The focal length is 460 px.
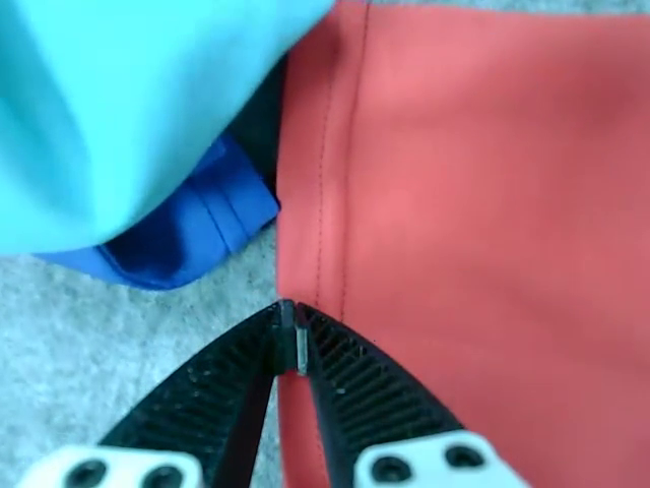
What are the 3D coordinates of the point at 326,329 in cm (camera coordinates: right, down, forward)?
(0.3, 2.2, 11.3)

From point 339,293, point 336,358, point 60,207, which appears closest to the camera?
point 60,207

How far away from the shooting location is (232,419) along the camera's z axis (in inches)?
3.36

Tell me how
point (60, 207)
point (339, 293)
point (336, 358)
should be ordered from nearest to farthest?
point (60, 207) < point (336, 358) < point (339, 293)

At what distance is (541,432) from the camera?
12.5 cm

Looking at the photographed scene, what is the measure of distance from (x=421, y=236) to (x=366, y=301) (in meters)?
0.02

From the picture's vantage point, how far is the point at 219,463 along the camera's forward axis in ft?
0.25

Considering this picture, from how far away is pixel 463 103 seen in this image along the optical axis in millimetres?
124

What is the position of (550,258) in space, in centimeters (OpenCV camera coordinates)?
(6.5, 0.6, 12.7)

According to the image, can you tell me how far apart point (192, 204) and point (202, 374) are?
4.2 cm

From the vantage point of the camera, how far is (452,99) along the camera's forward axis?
124mm

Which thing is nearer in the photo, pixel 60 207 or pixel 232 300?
pixel 60 207

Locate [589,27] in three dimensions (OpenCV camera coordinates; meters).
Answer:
(0.073, -0.055, 0.122)

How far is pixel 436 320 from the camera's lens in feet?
0.41

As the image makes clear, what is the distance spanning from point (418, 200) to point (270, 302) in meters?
0.05

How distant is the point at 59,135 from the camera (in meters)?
0.07

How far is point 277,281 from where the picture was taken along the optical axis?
0.13 m

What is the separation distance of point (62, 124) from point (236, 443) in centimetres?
6.2

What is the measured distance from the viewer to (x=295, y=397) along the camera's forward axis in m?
0.12

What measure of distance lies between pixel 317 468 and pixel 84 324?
2.97 inches

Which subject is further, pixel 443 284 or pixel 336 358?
pixel 443 284

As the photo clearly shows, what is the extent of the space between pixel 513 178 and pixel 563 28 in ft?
0.13
